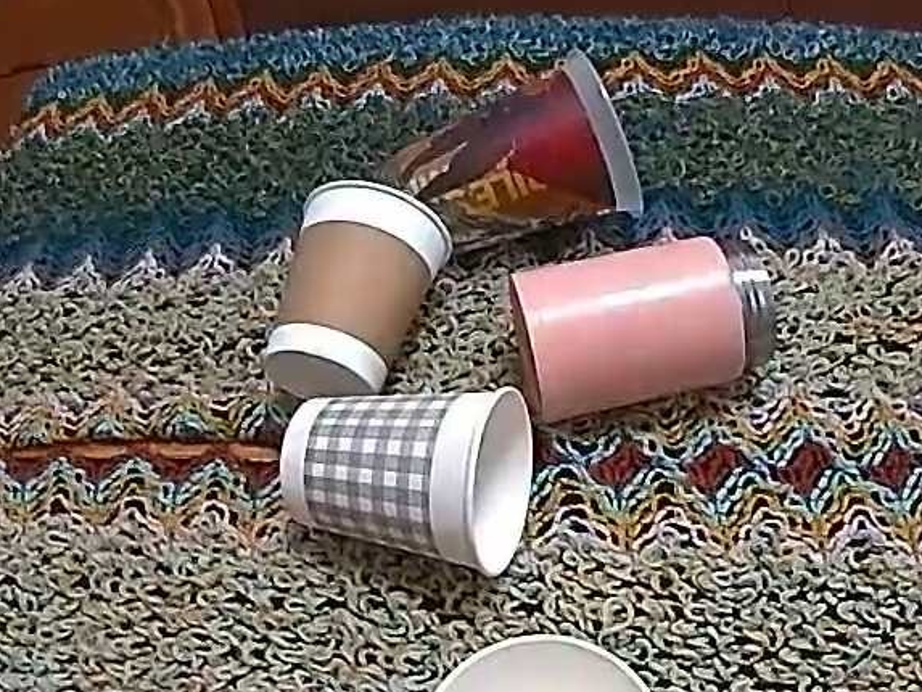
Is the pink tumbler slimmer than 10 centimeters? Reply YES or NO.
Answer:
YES
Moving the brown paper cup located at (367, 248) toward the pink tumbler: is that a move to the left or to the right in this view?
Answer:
right
